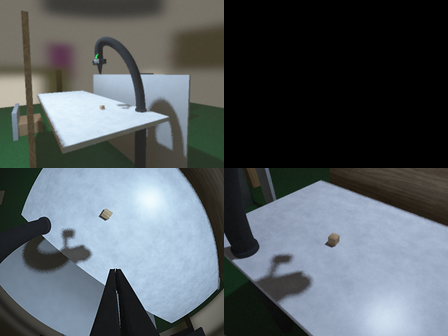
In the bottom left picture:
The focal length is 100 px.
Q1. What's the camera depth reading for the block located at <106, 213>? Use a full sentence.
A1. The block located at <106, 213> has a depth from the camera of 33.1 cm.

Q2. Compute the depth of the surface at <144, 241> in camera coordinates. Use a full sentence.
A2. The distance from the camera to the surface at <144, 241> comes out to 40.0 cm.

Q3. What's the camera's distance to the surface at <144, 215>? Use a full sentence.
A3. The surface at <144, 215> appears at a camera distance of 35.4 cm.

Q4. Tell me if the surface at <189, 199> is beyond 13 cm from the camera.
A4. yes

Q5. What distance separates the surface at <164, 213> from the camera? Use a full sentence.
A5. In camera coordinates, the surface at <164, 213> has a depth of 34.3 cm.

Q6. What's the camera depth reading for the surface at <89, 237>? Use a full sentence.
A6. Looking through the camera, the surface at <89, 237> is about 40.5 cm away.

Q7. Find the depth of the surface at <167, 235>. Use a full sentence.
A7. The surface at <167, 235> is at a depth of 38.0 cm.

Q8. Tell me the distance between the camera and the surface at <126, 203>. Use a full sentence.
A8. The camera is separated from the surface at <126, 203> by 33.9 cm.

